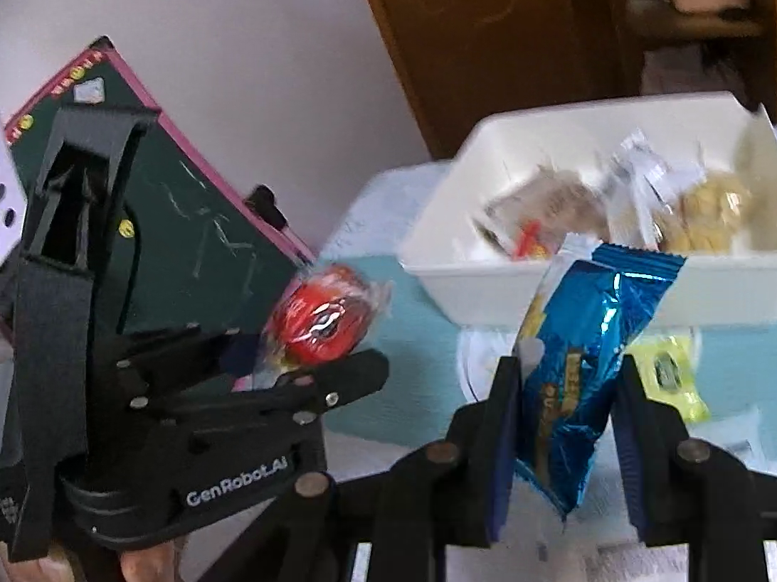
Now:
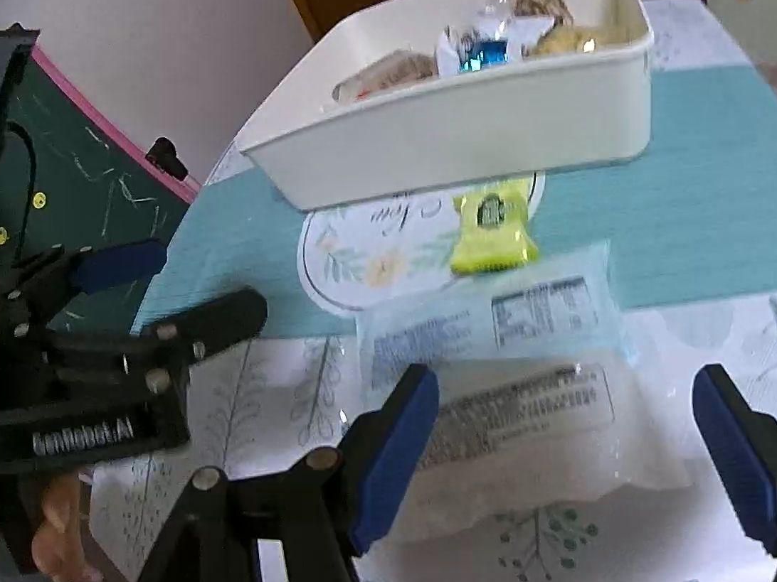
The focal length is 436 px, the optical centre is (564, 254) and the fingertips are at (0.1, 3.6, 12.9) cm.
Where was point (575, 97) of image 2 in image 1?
[744, 287]
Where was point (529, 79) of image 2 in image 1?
[709, 272]
